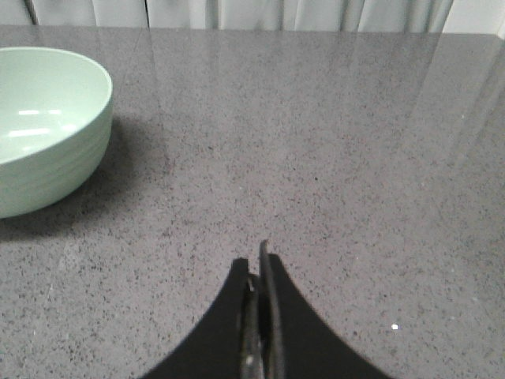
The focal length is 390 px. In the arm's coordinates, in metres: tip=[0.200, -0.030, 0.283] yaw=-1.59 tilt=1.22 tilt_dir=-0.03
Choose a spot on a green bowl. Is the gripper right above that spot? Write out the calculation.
Green bowl: at (47, 134)
Spot straight below the gripper: below the image
Error right in the image ≈ -0.217 m
Error up in the image ≈ 0.284 m
Image right, in the arm's axes = (cos(yaw), sin(yaw)) = (cos(-1.59), sin(-1.59)) = (-0.019, -1.000)
Image up, in the arm's axes = (-sin(yaw), cos(yaw)) = (1.000, -0.019)
Move = error right × image right + error up × image up = -0.217 × (-0.019, -1.000) + 0.284 × (1.000, -0.019) = (0.288, 0.212) m
Target = tip + move = (0.200, -0.030) + (0.288, 0.212) = (0.488, 0.182) m
Length of the move = √(0.288² + 0.212²) = 0.358 m
Lined up (within 0.02 m)? 0.358 ≥ 0.02, so no
